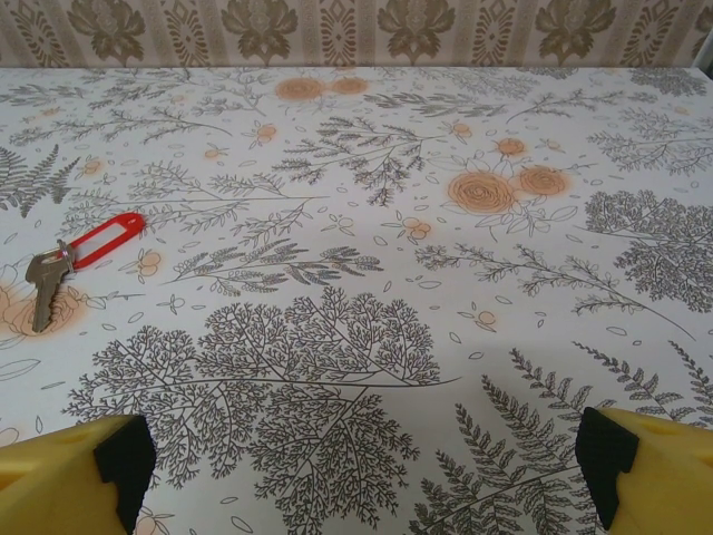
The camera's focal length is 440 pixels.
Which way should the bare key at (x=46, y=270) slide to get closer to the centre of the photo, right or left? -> right
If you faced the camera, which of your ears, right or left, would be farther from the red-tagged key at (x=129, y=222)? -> left
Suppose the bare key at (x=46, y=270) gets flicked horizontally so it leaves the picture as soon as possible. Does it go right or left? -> left
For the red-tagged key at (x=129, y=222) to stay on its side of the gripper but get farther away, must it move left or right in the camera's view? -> left
